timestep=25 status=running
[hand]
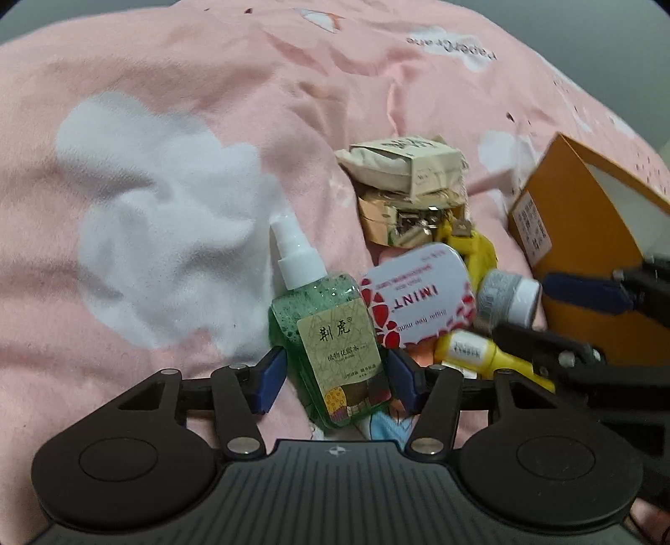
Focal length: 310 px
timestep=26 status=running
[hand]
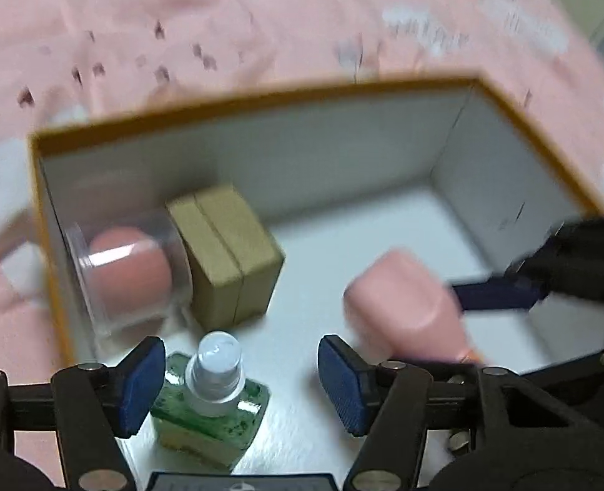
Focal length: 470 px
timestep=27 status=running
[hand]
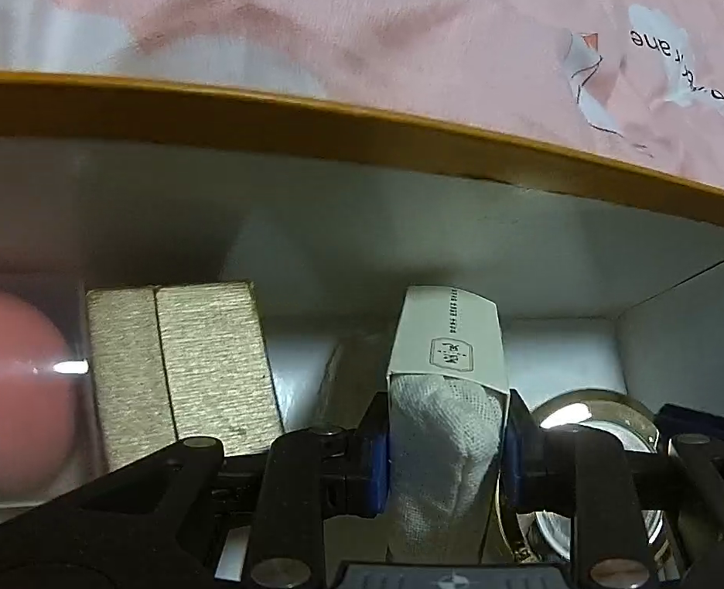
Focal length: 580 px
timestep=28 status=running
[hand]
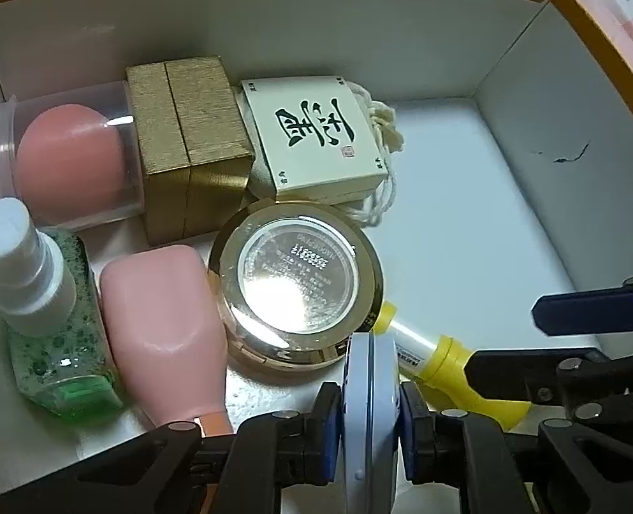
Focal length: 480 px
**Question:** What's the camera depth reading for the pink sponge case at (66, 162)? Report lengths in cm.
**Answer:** 16.5 cm

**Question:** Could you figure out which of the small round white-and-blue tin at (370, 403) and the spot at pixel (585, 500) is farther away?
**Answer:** the small round white-and-blue tin at (370, 403)

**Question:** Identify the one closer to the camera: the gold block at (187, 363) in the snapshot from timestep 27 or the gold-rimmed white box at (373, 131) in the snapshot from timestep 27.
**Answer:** the gold-rimmed white box

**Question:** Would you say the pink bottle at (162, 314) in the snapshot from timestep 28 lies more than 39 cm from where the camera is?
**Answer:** no

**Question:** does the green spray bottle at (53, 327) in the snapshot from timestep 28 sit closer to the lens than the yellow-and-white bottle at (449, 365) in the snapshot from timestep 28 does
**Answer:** yes

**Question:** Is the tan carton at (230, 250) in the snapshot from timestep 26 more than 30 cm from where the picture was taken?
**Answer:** no

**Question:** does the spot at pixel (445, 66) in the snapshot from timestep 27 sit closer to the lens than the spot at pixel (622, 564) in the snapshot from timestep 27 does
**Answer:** no

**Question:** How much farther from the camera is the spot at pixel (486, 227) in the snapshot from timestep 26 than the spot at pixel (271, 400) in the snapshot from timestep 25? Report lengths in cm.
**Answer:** 23.2 cm

